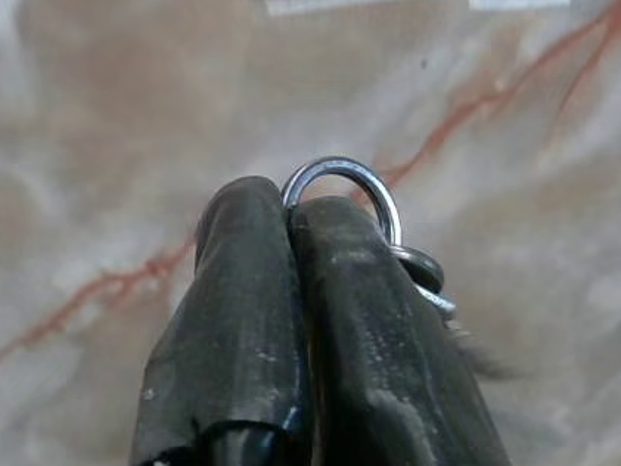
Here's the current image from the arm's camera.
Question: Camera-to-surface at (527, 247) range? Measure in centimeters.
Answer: 22.9 cm

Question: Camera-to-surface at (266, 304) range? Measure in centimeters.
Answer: 6.3 cm

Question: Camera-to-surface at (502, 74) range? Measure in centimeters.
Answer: 20.1 cm

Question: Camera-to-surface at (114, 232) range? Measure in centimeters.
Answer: 18.0 cm

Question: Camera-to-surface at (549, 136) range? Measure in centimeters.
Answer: 21.5 cm

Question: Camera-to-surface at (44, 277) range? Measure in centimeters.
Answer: 17.8 cm

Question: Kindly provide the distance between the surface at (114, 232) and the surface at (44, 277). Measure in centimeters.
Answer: 2.6 cm

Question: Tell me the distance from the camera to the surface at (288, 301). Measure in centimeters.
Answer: 6.5 cm

